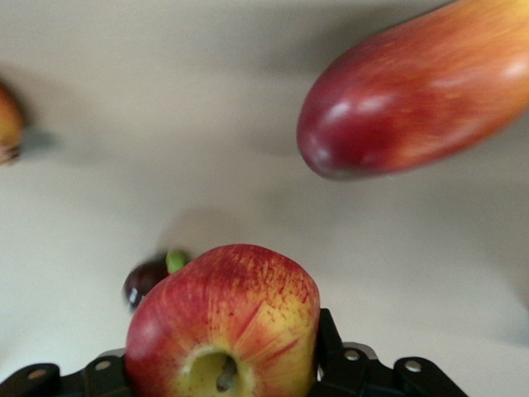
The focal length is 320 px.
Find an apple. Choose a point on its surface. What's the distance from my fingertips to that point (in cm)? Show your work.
Where the fingertips would meet: at (246, 323), depth: about 16.4 cm
Apple: at (226, 327), depth: about 10.5 cm
Ahead = object depth - fingertip depth = 10.5 - 16.4 = -5.9 cm
Right of the fingertips: about -0.3 cm
Down from the fingertips: about -2.1 cm
Straight-line distance = sqrt(ahead^2 + right^2 + down^2) = sqrt((-5.9)^2 + (-0.3)^2 + (-2.1)^2) = 6.3 cm
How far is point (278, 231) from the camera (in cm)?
26.6
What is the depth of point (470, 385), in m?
0.342
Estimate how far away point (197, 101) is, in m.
0.211
